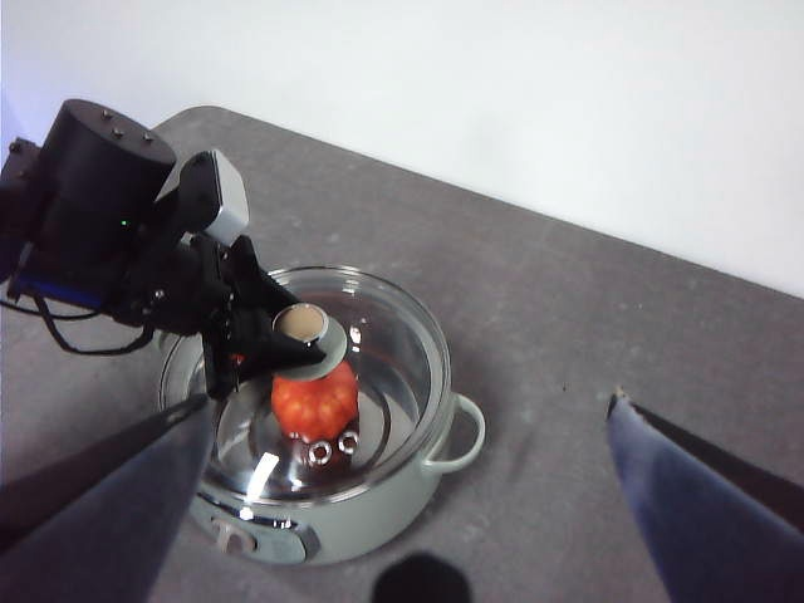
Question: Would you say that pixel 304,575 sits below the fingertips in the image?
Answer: yep

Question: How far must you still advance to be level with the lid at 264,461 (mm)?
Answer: about 331 millimetres

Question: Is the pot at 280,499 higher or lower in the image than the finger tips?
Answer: lower

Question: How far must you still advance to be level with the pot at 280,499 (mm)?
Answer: about 210 millimetres

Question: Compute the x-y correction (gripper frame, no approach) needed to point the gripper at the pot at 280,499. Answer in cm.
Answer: left 9.3 centimetres, down 20.6 centimetres

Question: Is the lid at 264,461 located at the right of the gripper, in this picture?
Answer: nope

